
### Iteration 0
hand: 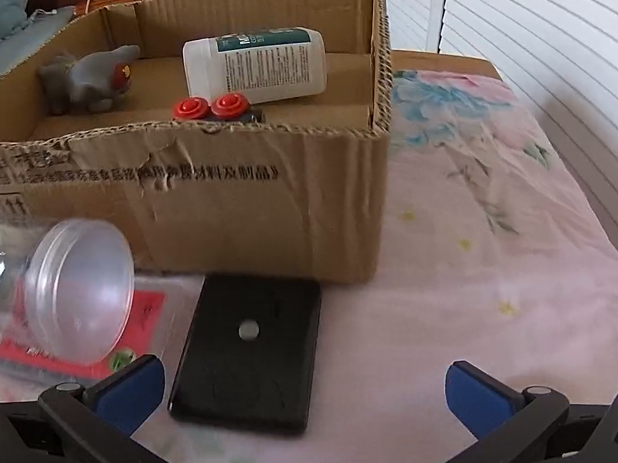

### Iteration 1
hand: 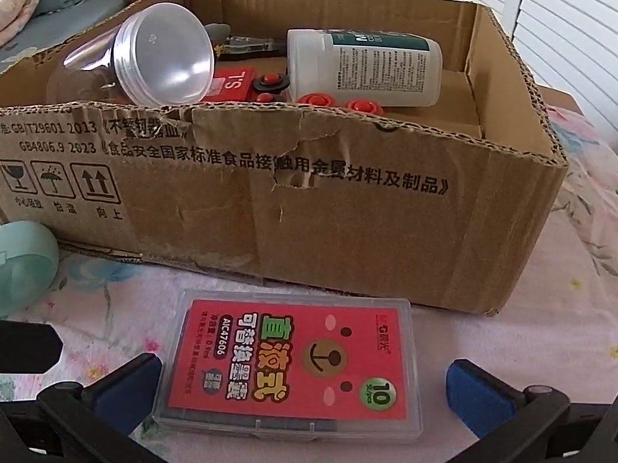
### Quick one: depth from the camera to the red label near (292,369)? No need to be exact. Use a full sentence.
The distance from the camera to the red label near (292,369) is 6 inches.

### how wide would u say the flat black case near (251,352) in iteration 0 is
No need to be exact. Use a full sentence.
From the image, the width of the flat black case near (251,352) in iteration 0 is estimated at 2 inches.

